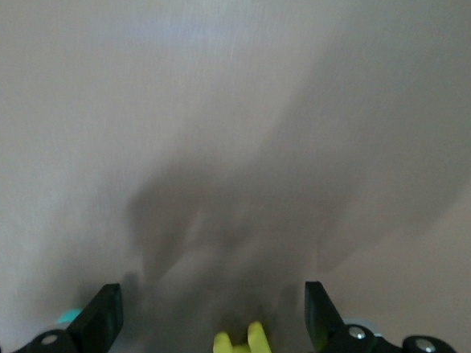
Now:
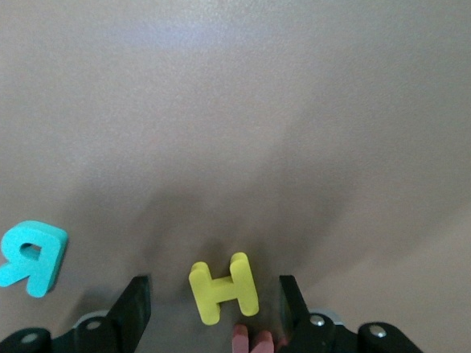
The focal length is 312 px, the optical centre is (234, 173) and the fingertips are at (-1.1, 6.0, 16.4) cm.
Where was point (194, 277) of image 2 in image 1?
[217, 350]
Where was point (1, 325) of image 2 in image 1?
out of view
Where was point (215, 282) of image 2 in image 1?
[236, 352]
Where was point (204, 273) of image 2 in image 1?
[226, 346]
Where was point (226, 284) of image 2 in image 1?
out of view
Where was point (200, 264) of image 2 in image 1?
[222, 338]
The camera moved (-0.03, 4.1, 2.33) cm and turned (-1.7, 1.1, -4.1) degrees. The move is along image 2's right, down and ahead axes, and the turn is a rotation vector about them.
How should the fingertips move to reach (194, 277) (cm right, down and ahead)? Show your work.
In image 1: (217, 350)
Lens distortion: small
Corrected for the turn = (217, 350) rotated by (1.7, -1.1, 4.1) degrees = (199, 336)
Shift in y = 336 - 277 = 59 px
Pixels from centre = 336 - 173 = 163 px
Depth = (focal length × move down - pixels from centre × move ahead) / shift = (312 × 4.1 - 163 × 2.33) / 59 = (1279.2 - 379.79) / 59 = 899.41 / 59 = 15.2 cm
Right of the camera = (x - centre x) × depth / focal length = (194 - 234) × 15.2 / 312 = -1.9 cm
Down from the camera = (y - centre y) × depth / focal length = (277 - 173) × 15.2 / 312 = 5.1 cm
Offset = (right, down, depth) - fingertips = (-1.9, 5.1, 15.2) - (-1.1, 6.0, 16.4) = (-0.8, -0.9, -1.2) cm
Between the fingers? yes
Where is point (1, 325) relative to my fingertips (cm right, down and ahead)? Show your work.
In image 1: out of view, so can't triangulate
Estimated depth ≈ 16.2 cm
Right of the camera ≈ -12.3 cm
Down from the camera ≈ 8.0 cm
Offset = (right, down, depth) - fingertips = (-12.3, 8.0, 16.2) - (-1.1, 6.0, 16.4) = (-11.2, 2.0, -0.2) cm
Between the fingers? no
